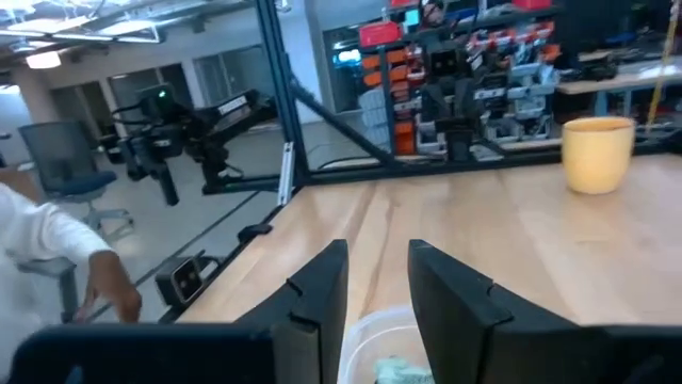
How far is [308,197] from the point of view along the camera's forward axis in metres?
0.718

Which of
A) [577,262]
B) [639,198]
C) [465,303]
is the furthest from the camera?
[639,198]

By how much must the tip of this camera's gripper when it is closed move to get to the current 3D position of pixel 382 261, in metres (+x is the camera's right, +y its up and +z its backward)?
(0.039, -0.068, -0.338)

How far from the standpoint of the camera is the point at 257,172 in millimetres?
888

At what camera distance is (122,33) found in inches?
163.07

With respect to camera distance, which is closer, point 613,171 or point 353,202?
point 613,171

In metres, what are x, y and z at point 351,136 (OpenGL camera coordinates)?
(0.017, 0.130, -0.770)

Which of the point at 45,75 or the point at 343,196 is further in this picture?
the point at 45,75

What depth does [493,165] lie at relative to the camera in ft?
2.275

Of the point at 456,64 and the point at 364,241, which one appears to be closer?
the point at 364,241

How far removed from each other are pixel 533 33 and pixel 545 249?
83.49 inches

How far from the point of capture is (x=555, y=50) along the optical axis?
202.5 centimetres

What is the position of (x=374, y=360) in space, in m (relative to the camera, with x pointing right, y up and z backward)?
(0.025, -0.133, -0.276)

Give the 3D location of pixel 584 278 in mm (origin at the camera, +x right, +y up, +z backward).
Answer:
(251, -88, -355)

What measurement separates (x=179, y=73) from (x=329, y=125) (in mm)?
4367

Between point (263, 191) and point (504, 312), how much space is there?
80.6 cm

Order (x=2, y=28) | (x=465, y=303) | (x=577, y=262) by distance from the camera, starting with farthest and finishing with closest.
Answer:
1. (x=2, y=28)
2. (x=577, y=262)
3. (x=465, y=303)

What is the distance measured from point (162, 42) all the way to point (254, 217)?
457.9 centimetres

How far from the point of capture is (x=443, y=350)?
0.255 feet

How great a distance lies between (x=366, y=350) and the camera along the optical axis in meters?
0.274

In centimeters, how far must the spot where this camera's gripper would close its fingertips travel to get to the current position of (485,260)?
34.7

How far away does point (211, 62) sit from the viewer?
440.7cm

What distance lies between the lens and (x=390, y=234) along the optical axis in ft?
1.667

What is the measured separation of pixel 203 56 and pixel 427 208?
463.5 centimetres

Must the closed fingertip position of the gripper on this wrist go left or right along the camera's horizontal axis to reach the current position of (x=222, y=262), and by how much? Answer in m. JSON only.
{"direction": "left", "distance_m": 0.190}

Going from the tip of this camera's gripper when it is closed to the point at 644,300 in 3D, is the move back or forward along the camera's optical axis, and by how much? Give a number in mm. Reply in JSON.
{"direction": "forward", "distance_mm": 209}

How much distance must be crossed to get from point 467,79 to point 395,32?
2.169 meters
